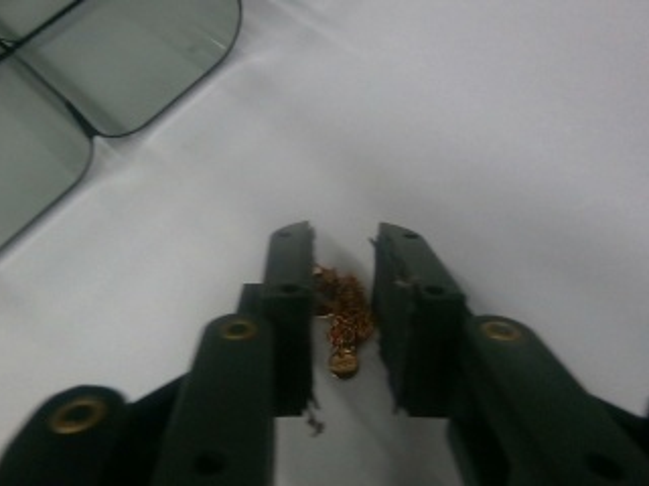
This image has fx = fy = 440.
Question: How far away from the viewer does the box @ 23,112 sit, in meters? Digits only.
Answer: 0.134

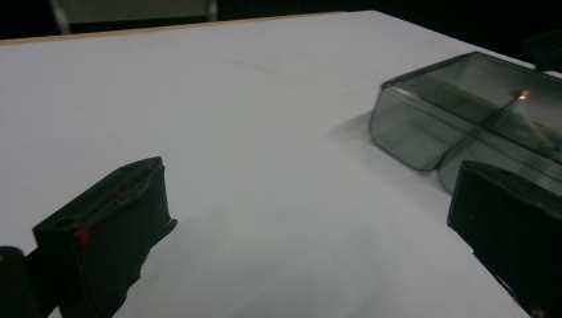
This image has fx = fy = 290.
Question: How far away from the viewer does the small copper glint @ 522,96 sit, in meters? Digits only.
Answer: 0.285

